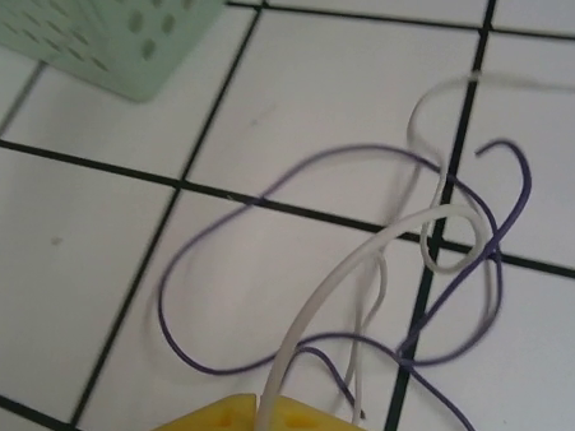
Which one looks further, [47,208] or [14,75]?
[14,75]

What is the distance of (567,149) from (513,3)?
75 mm

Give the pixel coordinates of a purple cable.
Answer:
[180,250]

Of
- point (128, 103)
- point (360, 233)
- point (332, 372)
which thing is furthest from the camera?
point (128, 103)

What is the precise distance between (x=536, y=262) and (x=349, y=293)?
6.1 centimetres

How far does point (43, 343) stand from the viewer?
0.179m

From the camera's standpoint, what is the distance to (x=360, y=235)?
18.2 centimetres

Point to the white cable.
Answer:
(309,304)

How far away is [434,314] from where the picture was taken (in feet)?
0.545

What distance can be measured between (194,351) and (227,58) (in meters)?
0.132

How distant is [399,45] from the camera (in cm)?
22.0

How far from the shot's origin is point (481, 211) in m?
0.181

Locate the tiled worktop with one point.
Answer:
(38, 311)

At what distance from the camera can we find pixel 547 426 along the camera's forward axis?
0.483ft

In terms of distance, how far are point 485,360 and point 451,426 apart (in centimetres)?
2.3

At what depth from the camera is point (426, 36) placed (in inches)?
8.66

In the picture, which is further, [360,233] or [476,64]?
[476,64]

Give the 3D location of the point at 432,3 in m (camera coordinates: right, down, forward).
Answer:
(0.063, -0.092, 0.228)

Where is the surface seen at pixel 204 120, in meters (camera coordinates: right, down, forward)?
(-0.036, -0.041, 0.216)

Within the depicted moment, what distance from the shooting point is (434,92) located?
0.206 meters
